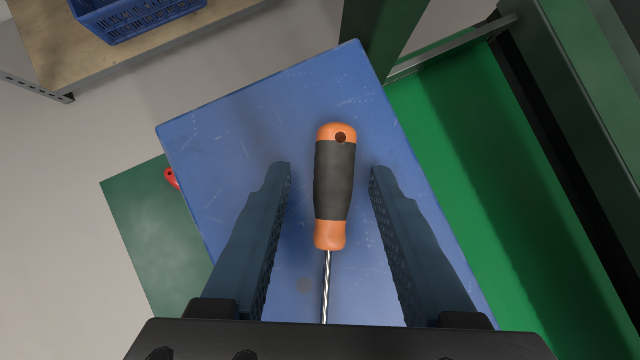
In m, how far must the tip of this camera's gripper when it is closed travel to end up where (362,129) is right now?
0.04

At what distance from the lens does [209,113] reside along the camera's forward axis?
17.9 centimetres

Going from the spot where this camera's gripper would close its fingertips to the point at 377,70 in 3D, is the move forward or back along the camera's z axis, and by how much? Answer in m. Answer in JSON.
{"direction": "forward", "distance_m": 0.065}

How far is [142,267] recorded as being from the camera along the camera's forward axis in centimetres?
40.7

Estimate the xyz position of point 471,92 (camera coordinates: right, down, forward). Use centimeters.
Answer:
(22.9, -13.2, 44.2)

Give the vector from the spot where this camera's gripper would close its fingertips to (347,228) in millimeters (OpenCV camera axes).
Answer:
(11, 31, 7)

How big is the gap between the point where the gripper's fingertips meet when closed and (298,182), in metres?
0.02

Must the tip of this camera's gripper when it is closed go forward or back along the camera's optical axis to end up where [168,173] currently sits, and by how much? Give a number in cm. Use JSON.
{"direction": "forward", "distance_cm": 24.1}

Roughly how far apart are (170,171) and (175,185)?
0.02m

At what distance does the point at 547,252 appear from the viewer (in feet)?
1.40

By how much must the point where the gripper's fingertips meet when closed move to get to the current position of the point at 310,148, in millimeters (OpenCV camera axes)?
(-12, -17, 10)

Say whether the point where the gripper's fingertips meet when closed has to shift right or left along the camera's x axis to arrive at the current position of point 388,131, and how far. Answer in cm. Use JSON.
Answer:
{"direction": "right", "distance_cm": 3.6}

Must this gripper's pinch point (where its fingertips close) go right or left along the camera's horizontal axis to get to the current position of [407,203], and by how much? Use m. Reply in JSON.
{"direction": "right", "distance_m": 0.032}

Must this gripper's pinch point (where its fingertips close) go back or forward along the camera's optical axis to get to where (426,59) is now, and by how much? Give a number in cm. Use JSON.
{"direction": "forward", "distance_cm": 23.5}

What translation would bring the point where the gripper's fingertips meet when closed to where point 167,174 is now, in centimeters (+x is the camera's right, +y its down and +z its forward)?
(-21.7, -0.6, 23.8)

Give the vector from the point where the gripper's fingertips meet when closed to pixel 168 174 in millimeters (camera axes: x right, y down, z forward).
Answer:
(-217, -6, 240)

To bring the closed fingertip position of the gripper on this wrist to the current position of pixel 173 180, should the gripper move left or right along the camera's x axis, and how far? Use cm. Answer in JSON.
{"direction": "left", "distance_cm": 20.9}

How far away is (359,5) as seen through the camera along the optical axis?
173mm
